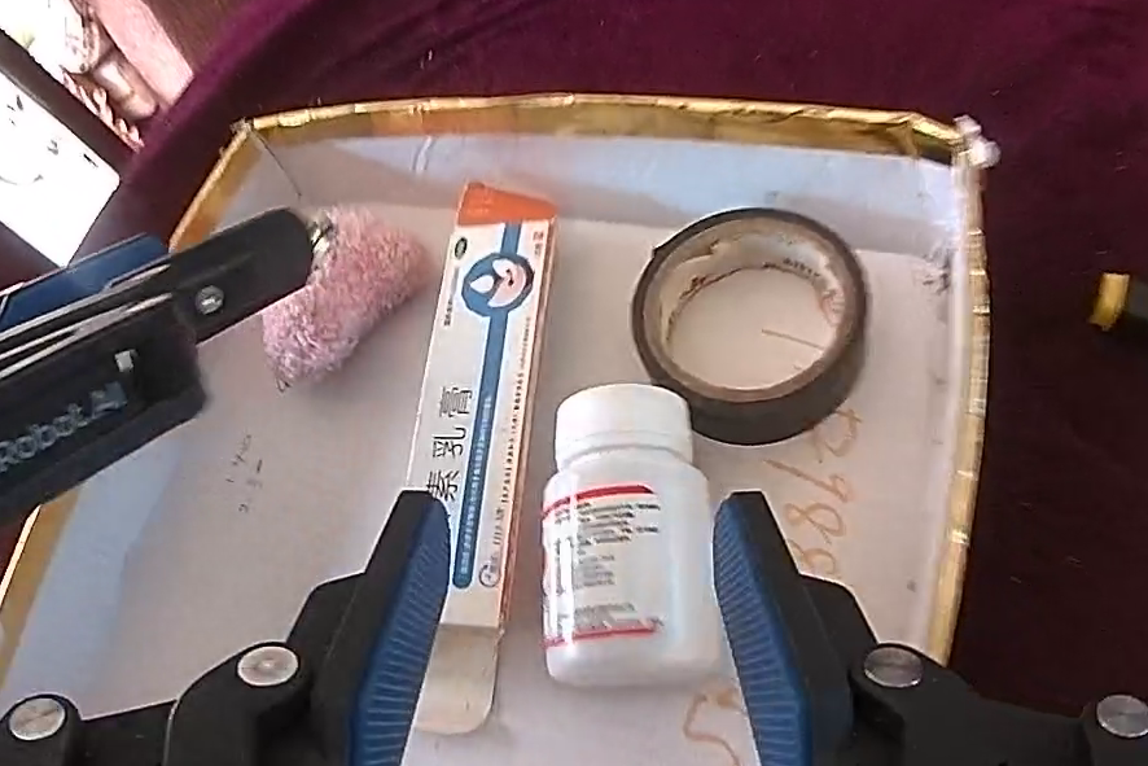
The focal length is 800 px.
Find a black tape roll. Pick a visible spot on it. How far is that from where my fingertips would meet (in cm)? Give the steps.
Where the fingertips would meet: pixel (583, 539), depth ≈ 12.9 cm
Black tape roll: pixel (749, 240), depth ≈ 19.8 cm
Forward = object depth − fingertip depth = 19.8 − 12.9 = 6.9 cm
Right of the fingertips ≈ 4.2 cm
Down from the fingertips ≈ -5.6 cm
Straight-line distance = √(forward² + right² + down²) = √(6.9² + 4.2² + (-5.6)²) = 9.8 cm
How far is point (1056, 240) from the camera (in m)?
0.19
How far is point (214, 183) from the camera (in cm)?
24.4
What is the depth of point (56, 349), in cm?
9.6
